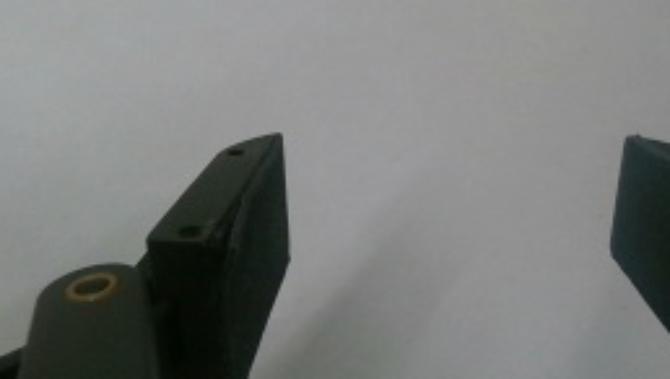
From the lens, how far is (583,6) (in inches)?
9.12

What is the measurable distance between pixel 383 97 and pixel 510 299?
0.08m

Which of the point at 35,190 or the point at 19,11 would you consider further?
the point at 19,11

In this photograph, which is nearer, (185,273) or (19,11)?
(185,273)

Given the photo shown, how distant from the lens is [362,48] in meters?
0.20

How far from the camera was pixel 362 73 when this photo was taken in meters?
0.19

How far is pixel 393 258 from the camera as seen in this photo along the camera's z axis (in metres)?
0.15

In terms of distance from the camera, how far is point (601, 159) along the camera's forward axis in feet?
0.60

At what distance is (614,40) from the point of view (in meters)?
0.22

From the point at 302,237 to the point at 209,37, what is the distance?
0.08 meters

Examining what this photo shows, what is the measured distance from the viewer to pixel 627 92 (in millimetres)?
205

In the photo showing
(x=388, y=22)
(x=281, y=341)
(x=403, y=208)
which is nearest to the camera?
(x=281, y=341)

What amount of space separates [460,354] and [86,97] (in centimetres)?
12.9

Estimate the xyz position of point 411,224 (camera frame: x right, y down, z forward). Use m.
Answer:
(0.022, 0.010, 0.161)

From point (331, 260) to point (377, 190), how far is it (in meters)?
0.03

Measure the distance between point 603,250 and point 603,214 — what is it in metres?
0.01

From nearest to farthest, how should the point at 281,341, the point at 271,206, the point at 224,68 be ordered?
the point at 271,206 → the point at 281,341 → the point at 224,68

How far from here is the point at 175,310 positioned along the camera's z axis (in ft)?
0.24

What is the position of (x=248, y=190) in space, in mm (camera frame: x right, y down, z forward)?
(-12, 0, 84)

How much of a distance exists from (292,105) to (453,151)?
0.05m

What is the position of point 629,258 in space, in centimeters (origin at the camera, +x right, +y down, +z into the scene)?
(5.3, 1.2, 9.6)

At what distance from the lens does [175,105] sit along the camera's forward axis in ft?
0.58

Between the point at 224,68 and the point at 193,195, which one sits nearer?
the point at 193,195
